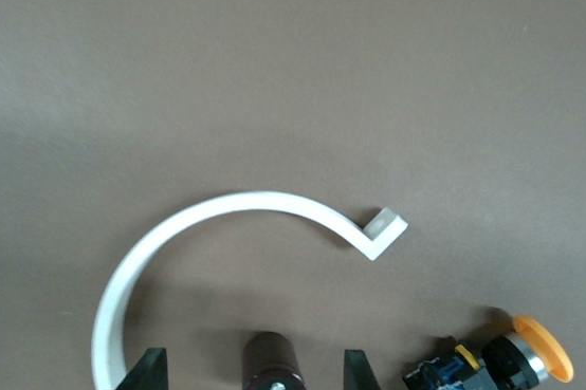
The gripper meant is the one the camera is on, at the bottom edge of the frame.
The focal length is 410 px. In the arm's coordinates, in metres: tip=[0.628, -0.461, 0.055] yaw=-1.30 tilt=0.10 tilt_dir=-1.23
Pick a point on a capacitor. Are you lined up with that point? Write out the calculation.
Capacitor: at (274, 382)
Where the gripper would land: (253, 361)
Error right in the image ≈ 0.008 m
Error up in the image ≈ -0.005 m
Image right, in the arm's axes = (cos(yaw), sin(yaw)) = (cos(-1.30), sin(-1.30)) = (0.267, -0.964)
Image up, in the arm's axes = (-sin(yaw), cos(yaw)) = (0.964, 0.267)
Move = error right × image right + error up × image up = 0.008 × (0.267, -0.964) + (-0.005) × (0.964, 0.267) = (-0.003, -0.009) m
Goal = tip + move = (0.628, -0.461) + (-0.003, -0.009) = (0.625, -0.470) m
Length of the move = √((-0.003)² + (-0.009)²) = 0.009 m
Lined up (within 0.02 m)? 0.009 < 0.02, so yes
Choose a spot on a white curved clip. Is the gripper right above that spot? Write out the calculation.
White curved clip: at (207, 217)
Where the gripper would land: (253, 361)
Error right in the image ≈ -0.019 m
Error up in the image ≈ 0.065 m
Image right, in the arm's axes = (cos(yaw), sin(yaw)) = (cos(-1.30), sin(-1.30)) = (0.267, -0.964)
Image up, in the arm's axes = (-sin(yaw), cos(yaw)) = (0.964, 0.267)
Move = error right × image right + error up × image up = -0.019 × (0.267, -0.964) + 0.065 × (0.964, 0.267) = (0.058, 0.036) m
Goal = tip + move = (0.628, -0.461) + (0.058, 0.036) = (0.686, -0.425) m
Length of the move = √(0.058² + 0.036²) = 0.068 m
Lined up (within 0.02 m)? 0.068 ≥ 0.02, so no
